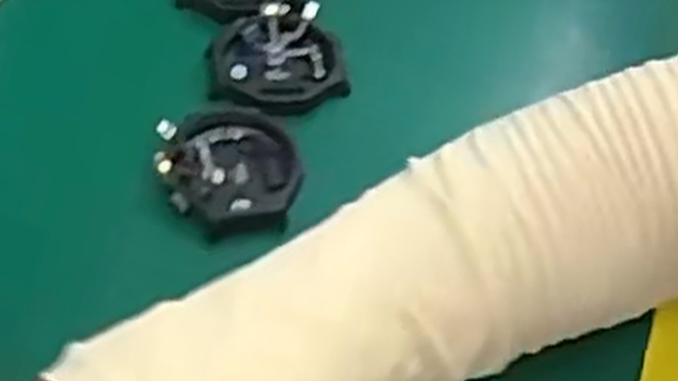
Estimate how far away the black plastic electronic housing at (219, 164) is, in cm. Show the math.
Edge pixels: (154, 171), (303, 171)
Real size ≈ 5.3 cm
Apparent size = 303 − 154 = 149 px
Focal length ≈ 1040 px
Distance = focal length × real size ÷ apparent size = 1040 × 5.3 ÷ 149 = 37.0 cm
